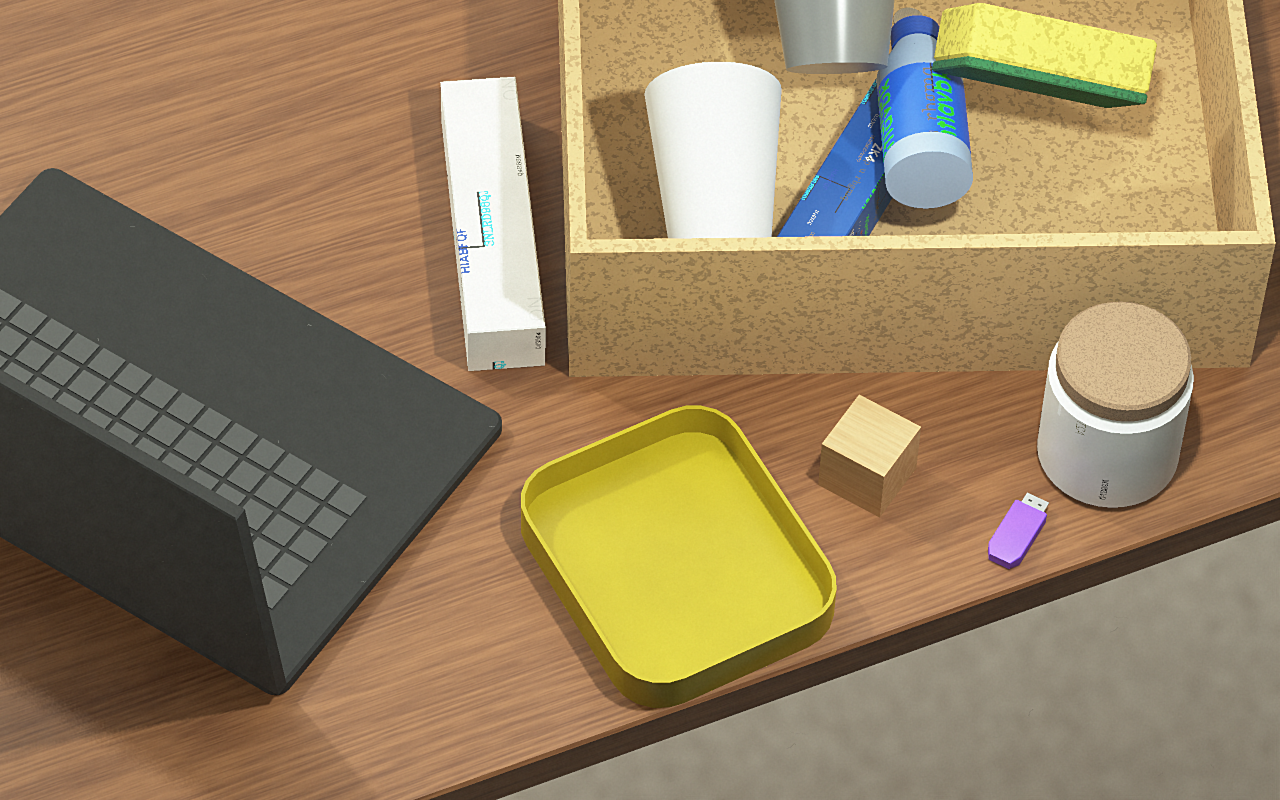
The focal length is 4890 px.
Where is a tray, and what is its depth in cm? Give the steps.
Pixel: (677, 556)
Endpoints: (573, 620), (780, 490)
Apparent size = sqrt((780 - 573)^2 + (620 - 490)^2) = 244 px
True size: about 14.6 cm
Distance from the camera = focal length * true size / apparent size = 4890 * 14.6 / 244 = 292.6 cm
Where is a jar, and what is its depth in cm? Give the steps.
Pixel: (1115, 405)
Endpoints: (1097, 505), (1134, 303)
Apparent size = sqrt((1134 - 1097)^2 + (505 - 303)^2) = 205 px
True size: about 12.1 cm
Distance from the camera = focal length * true size / apparent size = 4890 * 12.1 / 205 = 288.6 cm
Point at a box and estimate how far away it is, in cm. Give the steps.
Pixel: (492, 224)
Endpoints: (453, 227), (532, 219)
Apparent size = sqrt((532 - 453)^2 + (227 - 219)^2) = 79 px
True size: about 4.6 cm
Distance from the camera = focal length * true size / apparent size = 4890 * 4.6 / 79 = 284.7 cm
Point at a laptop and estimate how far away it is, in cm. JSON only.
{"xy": [218, 415], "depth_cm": 282.1}
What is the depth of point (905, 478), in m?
2.815
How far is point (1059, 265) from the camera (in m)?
2.785
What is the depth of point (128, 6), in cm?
301.4
